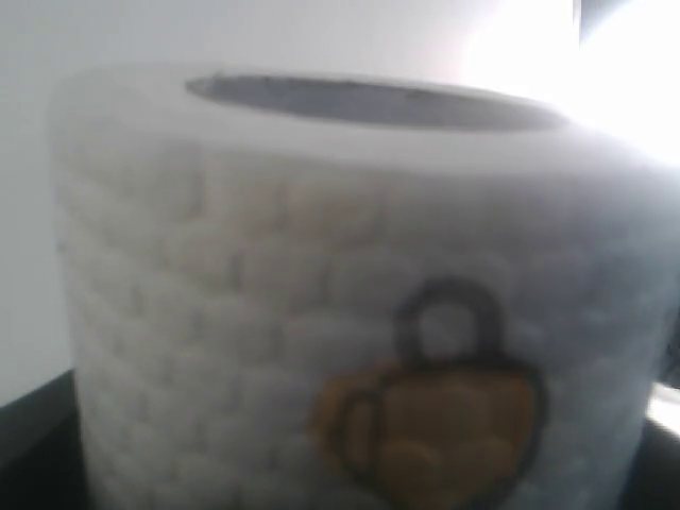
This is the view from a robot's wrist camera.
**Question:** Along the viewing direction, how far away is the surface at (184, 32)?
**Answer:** 43 centimetres

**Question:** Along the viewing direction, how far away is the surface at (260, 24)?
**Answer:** 49 centimetres

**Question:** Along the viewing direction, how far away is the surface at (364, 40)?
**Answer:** 58 centimetres

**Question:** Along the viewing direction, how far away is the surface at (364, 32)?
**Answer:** 58 centimetres

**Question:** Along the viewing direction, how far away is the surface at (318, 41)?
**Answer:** 53 centimetres

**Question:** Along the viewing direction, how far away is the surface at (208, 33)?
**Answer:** 45 centimetres

